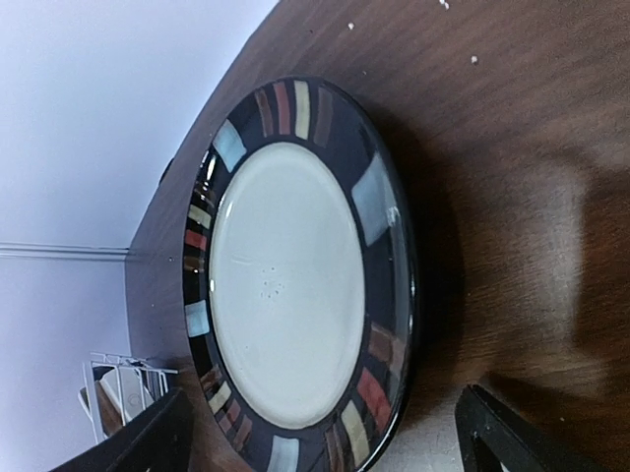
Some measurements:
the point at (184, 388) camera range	34.7 centimetres
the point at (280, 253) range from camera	17.6 centimetres
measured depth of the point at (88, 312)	71.8 centimetres
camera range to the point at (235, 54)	30.0 centimetres
